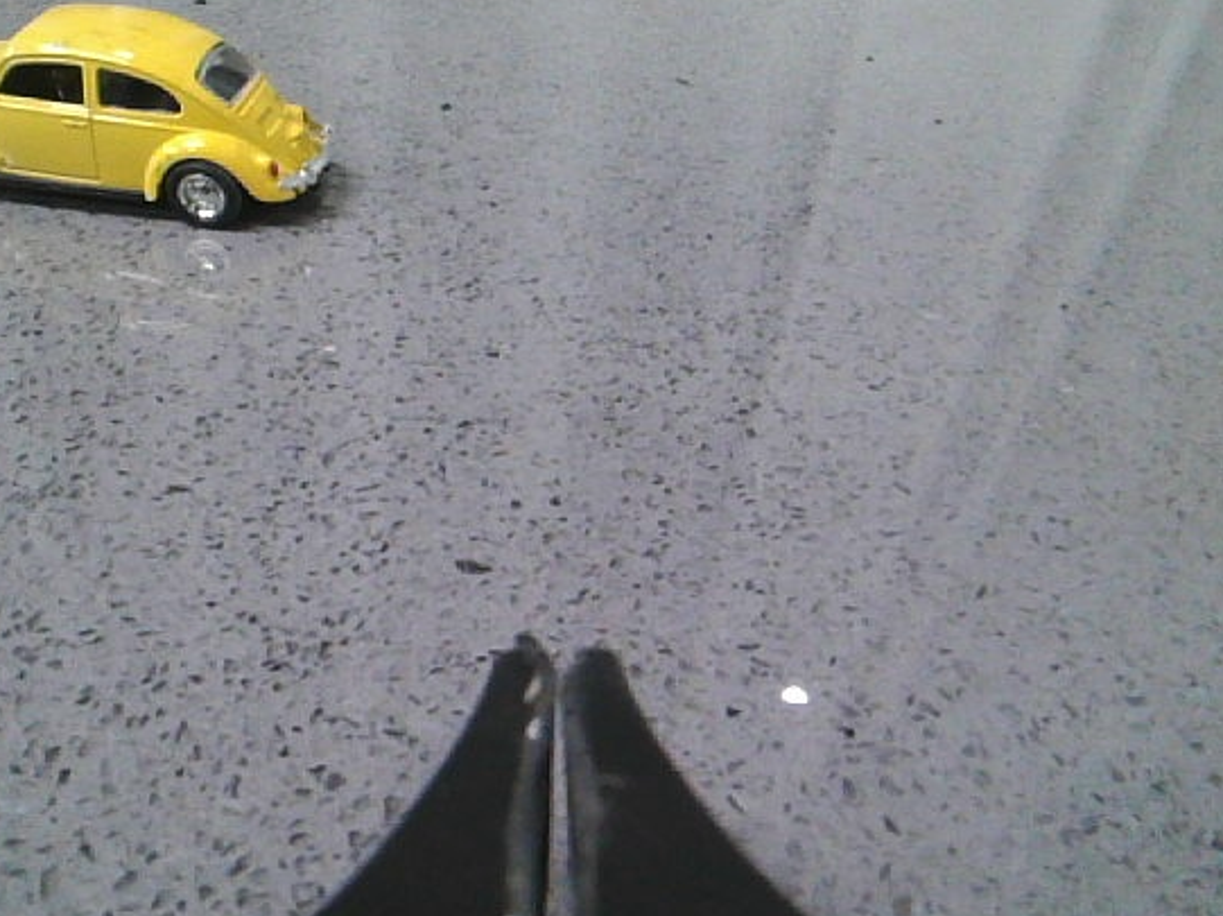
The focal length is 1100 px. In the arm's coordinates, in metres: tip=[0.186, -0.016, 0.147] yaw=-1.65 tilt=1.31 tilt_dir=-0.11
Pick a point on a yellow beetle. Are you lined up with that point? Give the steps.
Yellow beetle: pixel (93, 111)
Where the gripper would land if it went straight down: (553, 825)
Offset right in the picture ≈ -0.106 m
Offset up in the picture ≈ 0.182 m
Picture right, in the arm's axes = (cos(yaw), sin(yaw)) = (cos(-1.65), sin(-1.65)) = (-0.079, -0.997)
Picture up, in the arm's axes = (-sin(yaw), cos(yaw)) = (0.997, -0.079)
Move = offset right × picture right + offset up × picture up = -0.106 × (-0.079, -0.997) + 0.182 × (0.997, -0.079) = (0.190, 0.091) m
Goal = tip + move = (0.186, -0.016) + (0.190, 0.091) = (0.376, 0.075) m
Length of the move = √(0.190² + 0.091²) = 0.211 m
Lined up (within 0.02 m)? 0.211 ≥ 0.02, so no
